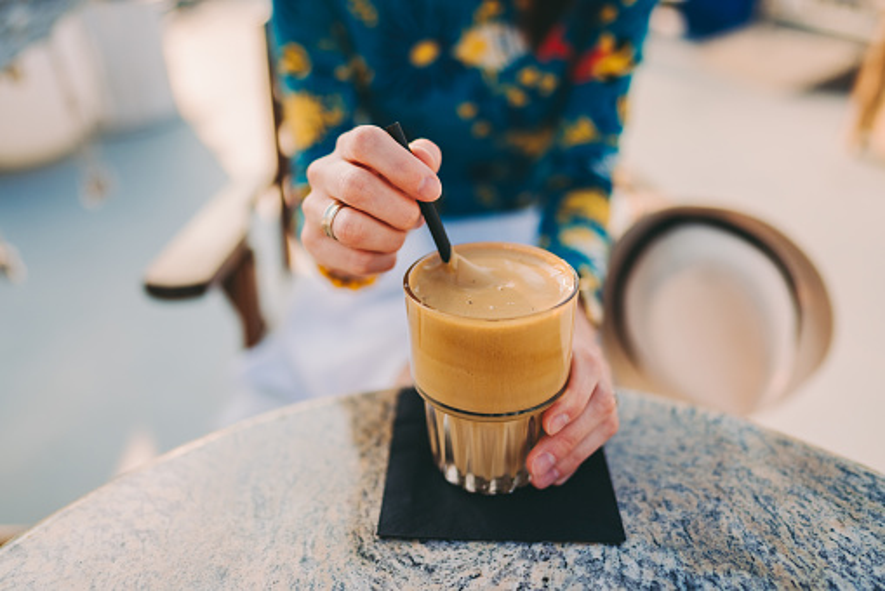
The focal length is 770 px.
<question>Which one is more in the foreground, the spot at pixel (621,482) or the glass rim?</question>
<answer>the glass rim</answer>
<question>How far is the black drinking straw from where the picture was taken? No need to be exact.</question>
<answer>41 cm</answer>
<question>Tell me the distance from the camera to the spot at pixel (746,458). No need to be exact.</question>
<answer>43 cm</answer>
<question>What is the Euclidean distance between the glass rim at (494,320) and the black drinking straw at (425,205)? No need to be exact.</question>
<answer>8 cm</answer>
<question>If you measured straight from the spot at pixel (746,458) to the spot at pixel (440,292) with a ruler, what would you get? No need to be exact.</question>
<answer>20 cm</answer>
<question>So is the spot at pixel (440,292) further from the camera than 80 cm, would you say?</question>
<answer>no</answer>
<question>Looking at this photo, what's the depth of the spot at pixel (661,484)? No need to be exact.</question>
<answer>42 cm</answer>
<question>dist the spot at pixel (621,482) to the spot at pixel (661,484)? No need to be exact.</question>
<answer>2 cm</answer>
